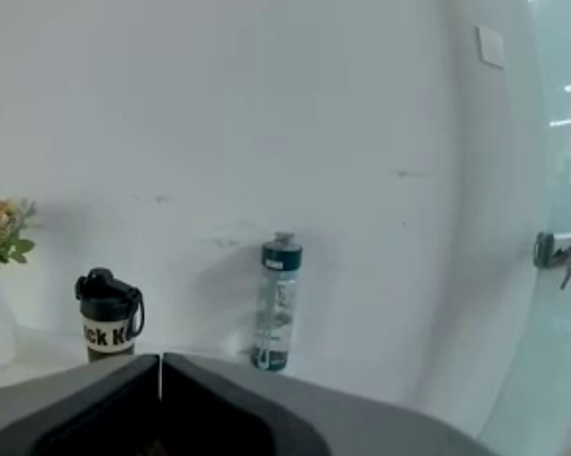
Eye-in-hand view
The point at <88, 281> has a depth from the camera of 35 centimetres.
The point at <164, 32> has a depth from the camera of 46 centimetres.
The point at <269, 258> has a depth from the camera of 52 centimetres.
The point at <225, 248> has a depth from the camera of 55 centimetres.
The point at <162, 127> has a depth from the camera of 49 centimetres.
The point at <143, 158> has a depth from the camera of 49 centimetres.
